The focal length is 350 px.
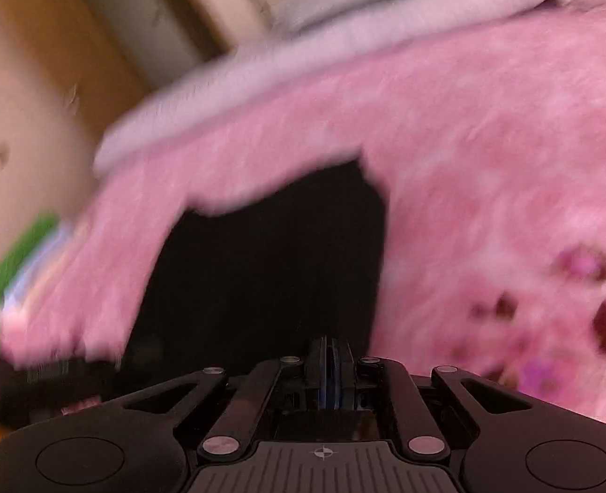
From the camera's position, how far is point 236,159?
590mm

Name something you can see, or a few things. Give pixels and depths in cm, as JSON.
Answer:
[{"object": "blanket", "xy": [511, 169], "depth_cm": 26.9}]

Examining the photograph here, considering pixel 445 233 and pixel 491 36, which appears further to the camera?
pixel 491 36

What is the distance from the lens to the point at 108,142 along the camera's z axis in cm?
108.1

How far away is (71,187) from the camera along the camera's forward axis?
1791 mm

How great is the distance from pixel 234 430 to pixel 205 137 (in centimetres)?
82.3

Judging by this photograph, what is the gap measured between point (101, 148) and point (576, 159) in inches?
53.80

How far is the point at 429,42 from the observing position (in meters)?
0.627

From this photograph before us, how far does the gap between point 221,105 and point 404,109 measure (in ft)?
1.866

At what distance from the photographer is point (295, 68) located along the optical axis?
2.478 ft

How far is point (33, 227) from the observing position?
0.692 m

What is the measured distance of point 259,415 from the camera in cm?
6.7

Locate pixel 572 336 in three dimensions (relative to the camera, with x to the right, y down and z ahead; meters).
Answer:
(0.150, 0.049, 0.147)

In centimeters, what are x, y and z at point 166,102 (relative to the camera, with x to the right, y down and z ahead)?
(-41.2, -42.9, 92.6)

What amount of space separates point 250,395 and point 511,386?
5.83 inches

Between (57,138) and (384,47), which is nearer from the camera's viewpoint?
(384,47)

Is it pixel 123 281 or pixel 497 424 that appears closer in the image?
pixel 497 424

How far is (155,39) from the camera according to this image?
118.30 inches
